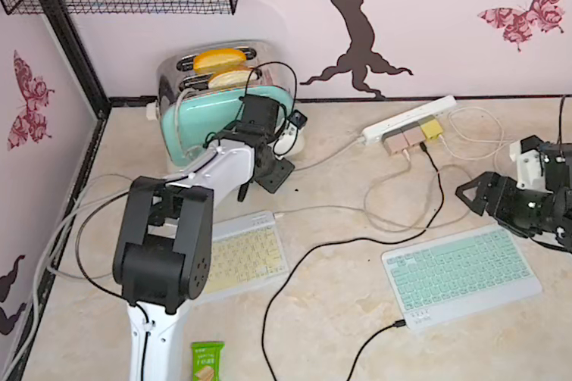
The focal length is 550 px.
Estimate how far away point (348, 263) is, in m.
0.97
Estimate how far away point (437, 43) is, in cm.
118.1
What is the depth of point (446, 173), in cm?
110.6
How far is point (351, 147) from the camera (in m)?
1.14
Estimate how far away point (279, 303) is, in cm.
93.2
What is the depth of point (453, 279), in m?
0.95
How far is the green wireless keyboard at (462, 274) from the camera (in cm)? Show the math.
Endpoints: (451, 235), (473, 314)
Actual span ~ 14.5 cm
Span in pixels = sqrt((473 - 451)**2 + (314 - 235)**2) = 82 px
Depth = focal length * actual span / span in pixels = 550 * 14.5 / 82 = 97.3 cm
